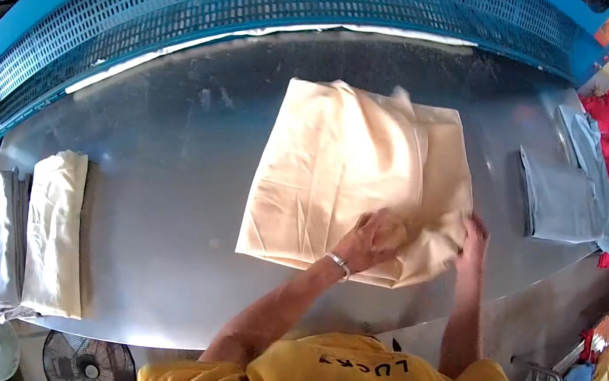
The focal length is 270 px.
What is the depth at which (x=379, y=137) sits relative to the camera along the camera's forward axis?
0.512 meters

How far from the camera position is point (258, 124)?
2.002 ft

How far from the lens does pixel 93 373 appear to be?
77.0cm

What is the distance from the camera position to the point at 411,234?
1.672 feet

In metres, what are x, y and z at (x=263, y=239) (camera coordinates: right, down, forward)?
(-0.078, 0.093, 0.498)

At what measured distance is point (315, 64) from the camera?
26.80 inches

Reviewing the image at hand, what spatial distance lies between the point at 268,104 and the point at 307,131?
0.562 feet

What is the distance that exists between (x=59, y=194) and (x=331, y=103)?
71.9cm

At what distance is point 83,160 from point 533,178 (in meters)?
1.308

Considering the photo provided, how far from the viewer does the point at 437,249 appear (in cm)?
43.5

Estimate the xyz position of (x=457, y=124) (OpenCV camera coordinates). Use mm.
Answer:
(409, -186, 619)

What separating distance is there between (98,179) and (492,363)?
2.987 ft

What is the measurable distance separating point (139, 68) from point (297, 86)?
21.85 inches

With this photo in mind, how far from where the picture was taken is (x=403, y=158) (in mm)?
505

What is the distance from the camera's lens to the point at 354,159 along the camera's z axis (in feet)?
1.700

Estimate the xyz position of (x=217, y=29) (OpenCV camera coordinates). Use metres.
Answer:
(-0.252, -0.482, 0.658)

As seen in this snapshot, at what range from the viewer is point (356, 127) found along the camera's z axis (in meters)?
0.503

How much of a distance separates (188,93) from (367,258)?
0.609 m
